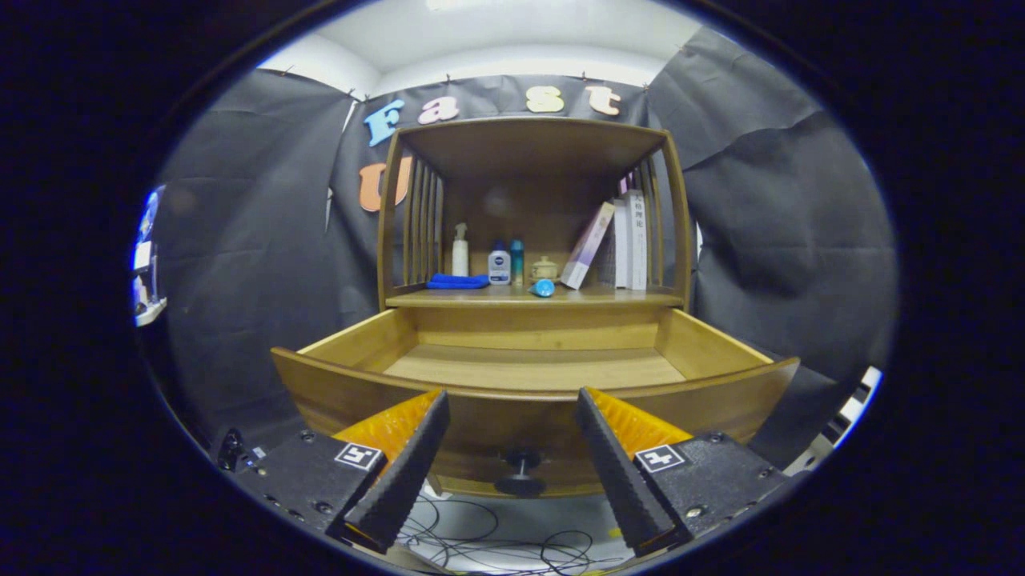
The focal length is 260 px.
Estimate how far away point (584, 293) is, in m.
0.489
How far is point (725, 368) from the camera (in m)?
0.216
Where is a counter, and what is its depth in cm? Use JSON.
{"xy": [608, 298], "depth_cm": 41.5}
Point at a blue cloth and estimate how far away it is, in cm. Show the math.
Location: (456, 281)
Edges: (428, 282), (489, 282)
Size in the image = 489 − 428 = 61 px
True size ≈ 14.6 cm
Depth = focal length × true size ÷ size in the image = 260 × 14.6 ÷ 61 = 62.2 cm
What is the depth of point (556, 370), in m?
0.383
